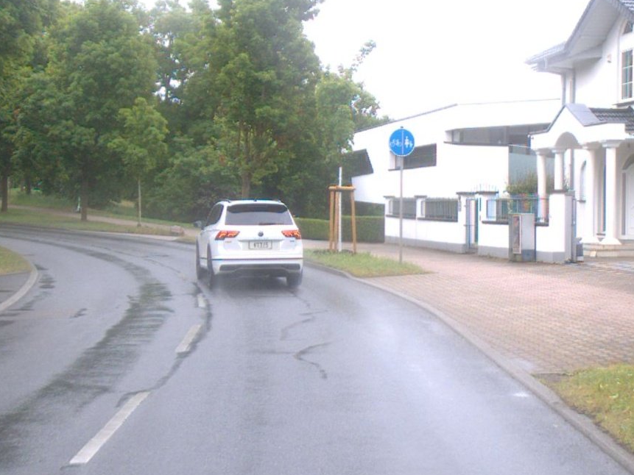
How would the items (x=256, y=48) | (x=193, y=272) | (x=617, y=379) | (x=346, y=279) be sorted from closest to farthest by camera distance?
(x=617, y=379) → (x=346, y=279) → (x=193, y=272) → (x=256, y=48)

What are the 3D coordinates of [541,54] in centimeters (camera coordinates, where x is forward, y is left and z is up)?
(4283, -816, 635)

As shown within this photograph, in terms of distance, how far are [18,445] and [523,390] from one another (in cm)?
426

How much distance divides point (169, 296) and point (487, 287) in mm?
5753

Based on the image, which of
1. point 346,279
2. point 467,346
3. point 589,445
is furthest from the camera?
point 346,279

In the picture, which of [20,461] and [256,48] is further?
[256,48]

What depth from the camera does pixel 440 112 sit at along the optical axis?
5878cm

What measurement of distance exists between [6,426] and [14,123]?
198 feet

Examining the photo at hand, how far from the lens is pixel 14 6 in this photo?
25.0 metres

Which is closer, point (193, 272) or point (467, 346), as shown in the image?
point (467, 346)

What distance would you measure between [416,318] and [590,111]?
20.2 metres

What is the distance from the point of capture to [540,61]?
40581 mm

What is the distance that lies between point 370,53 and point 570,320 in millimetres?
17326

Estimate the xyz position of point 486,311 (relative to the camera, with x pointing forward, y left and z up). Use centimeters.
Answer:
(1662, -237, -98)

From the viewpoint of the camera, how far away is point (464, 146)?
5607 cm

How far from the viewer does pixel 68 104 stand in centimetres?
5848

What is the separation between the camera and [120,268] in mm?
27964

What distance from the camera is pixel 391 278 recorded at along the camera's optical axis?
23.2 metres

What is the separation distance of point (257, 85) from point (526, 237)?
13650mm

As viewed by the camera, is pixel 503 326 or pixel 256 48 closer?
pixel 503 326

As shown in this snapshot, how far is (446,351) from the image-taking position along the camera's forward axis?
12.6 metres

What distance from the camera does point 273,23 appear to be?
4010 cm

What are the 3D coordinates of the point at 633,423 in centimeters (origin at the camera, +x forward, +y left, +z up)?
(796, -213, -120)
